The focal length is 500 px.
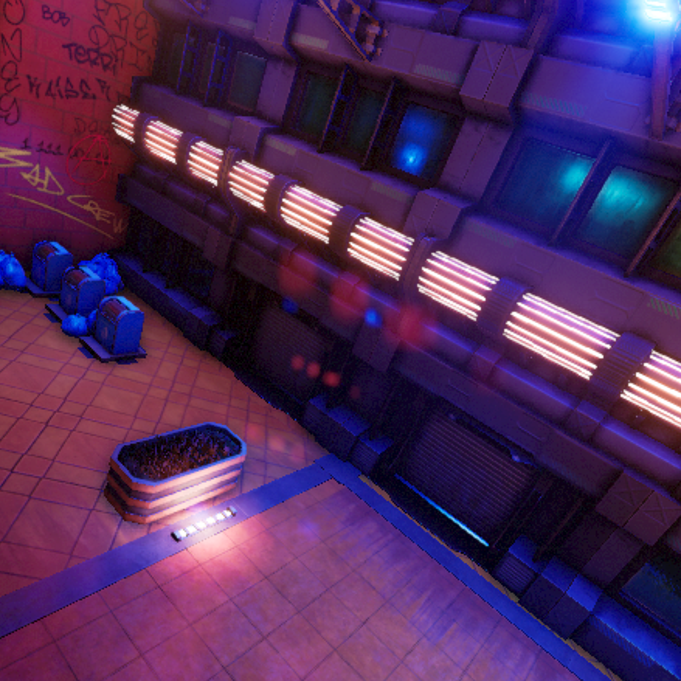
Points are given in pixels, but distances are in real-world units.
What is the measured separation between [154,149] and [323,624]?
11585 millimetres

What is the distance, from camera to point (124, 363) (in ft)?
35.8

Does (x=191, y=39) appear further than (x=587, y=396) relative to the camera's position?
Yes

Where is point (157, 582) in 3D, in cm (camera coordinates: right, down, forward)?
(-248, 328, 616)

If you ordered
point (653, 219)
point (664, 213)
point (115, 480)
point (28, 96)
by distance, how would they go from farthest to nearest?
point (28, 96) → point (653, 219) → point (664, 213) → point (115, 480)

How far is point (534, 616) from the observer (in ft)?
27.3

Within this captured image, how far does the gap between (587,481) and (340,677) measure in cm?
481

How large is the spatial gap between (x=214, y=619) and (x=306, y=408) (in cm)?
562

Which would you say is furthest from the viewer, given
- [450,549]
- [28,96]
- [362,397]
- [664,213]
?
[28,96]

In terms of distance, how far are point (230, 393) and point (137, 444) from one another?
13.9 feet

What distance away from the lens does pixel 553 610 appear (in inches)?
322

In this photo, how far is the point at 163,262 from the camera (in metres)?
14.9

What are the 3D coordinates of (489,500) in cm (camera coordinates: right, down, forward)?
(281, 310, 944)

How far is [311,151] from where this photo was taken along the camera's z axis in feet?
35.0

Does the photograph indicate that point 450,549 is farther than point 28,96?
No

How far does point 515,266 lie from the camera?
842cm

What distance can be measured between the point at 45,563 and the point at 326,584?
397 cm

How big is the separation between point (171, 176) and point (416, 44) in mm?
7558

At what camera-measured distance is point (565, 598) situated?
806cm

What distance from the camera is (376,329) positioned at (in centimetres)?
981

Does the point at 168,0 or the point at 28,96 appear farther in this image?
the point at 168,0

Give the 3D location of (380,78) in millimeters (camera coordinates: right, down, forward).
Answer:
(681, -4764, 10004)

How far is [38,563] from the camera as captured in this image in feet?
18.8
